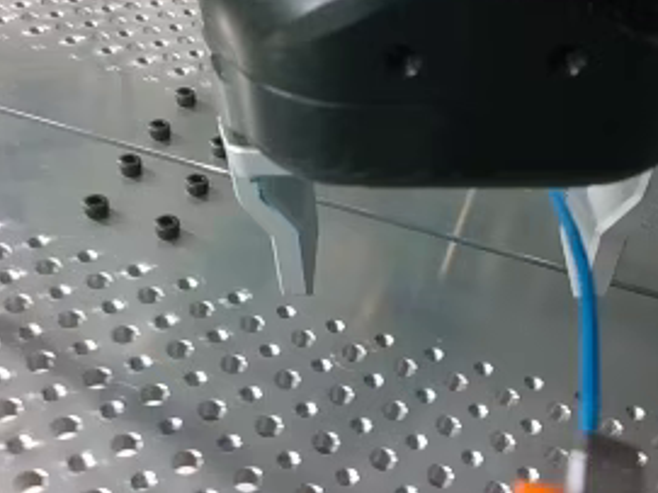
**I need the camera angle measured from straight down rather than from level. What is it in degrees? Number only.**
46

